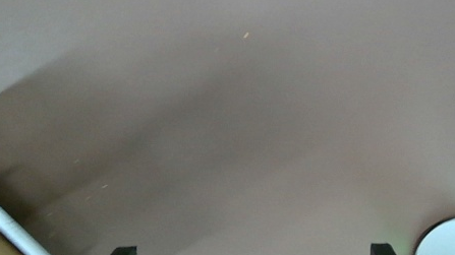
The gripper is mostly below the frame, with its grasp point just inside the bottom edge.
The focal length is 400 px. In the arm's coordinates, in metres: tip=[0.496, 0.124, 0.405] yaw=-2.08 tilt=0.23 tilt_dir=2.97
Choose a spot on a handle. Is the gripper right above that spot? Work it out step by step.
Handle: pixel (26, 242)
Going straight down, the gripper lands at: (248, 57)
Gap right in the image ≈ -0.262 m
Gap up in the image ≈ -0.179 m
Image right, in the arm's axes = (cos(yaw), sin(yaw)) = (cos(-2.08), sin(-2.08)) = (-0.487, -0.873)
Image up, in the arm's axes = (-sin(yaw), cos(yaw)) = (0.873, -0.487)
Move = gap right × image right + gap up × image up = -0.262 × (-0.487, -0.873) + (-0.179) × (0.873, -0.487) = (-0.029, 0.316) m
Goal = tip + move = (0.496, 0.124) + (-0.029, 0.316) = (0.467, 0.440) m
Length of the move = √((-0.029)² + 0.316²) = 0.317 m
Lined up (within 0.02 m)? 0.317 ≥ 0.02, so no
